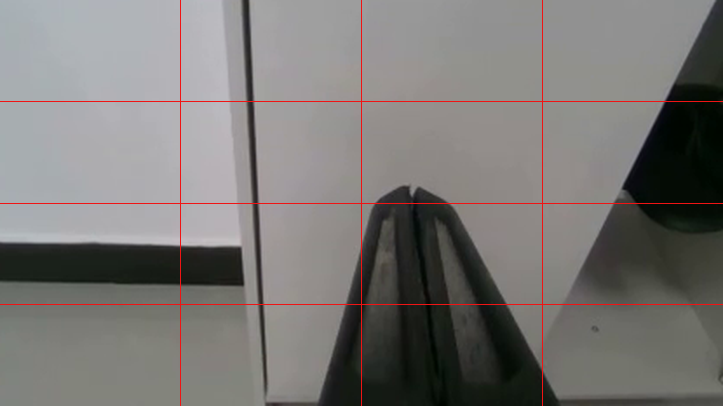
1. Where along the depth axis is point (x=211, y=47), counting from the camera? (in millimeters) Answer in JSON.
{"value_mm": 413}
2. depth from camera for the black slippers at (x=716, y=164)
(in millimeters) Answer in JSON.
{"value_mm": 340}
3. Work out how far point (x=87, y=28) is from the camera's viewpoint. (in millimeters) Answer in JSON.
{"value_mm": 400}
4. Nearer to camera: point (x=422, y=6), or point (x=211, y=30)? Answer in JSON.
{"value": "point (x=422, y=6)"}
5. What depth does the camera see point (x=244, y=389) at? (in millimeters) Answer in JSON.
{"value_mm": 477}
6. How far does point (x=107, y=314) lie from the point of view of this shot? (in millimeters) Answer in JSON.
{"value_mm": 520}
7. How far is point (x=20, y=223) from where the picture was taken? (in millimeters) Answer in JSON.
{"value_mm": 505}
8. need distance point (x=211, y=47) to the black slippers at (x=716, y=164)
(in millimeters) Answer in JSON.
{"value_mm": 340}
